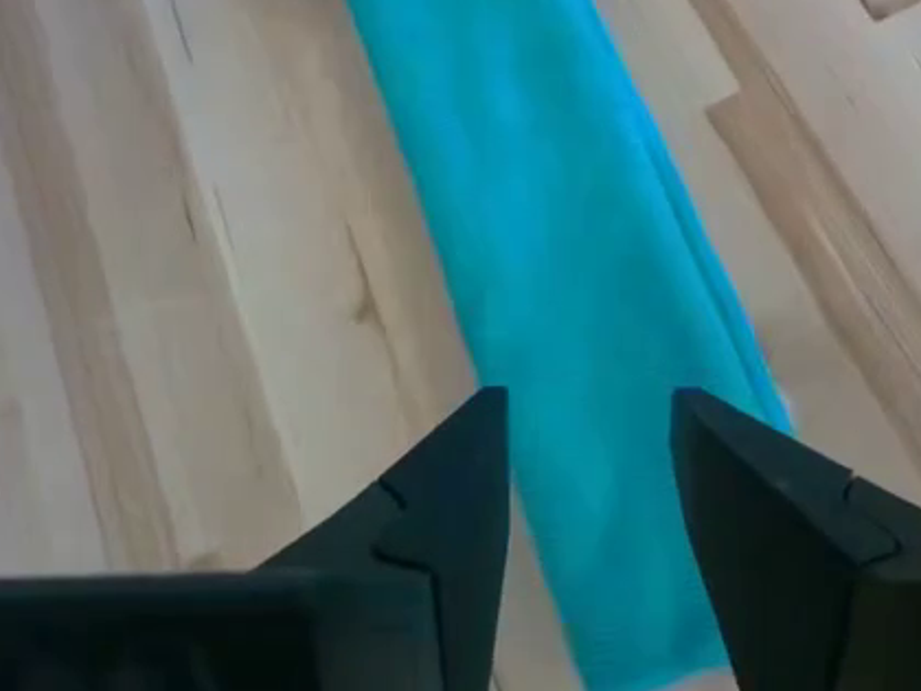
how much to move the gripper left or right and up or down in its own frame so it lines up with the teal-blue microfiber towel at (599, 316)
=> right by 0.3 in, down by 0.9 in
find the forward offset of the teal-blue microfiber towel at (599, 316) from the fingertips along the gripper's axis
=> 3.7 in
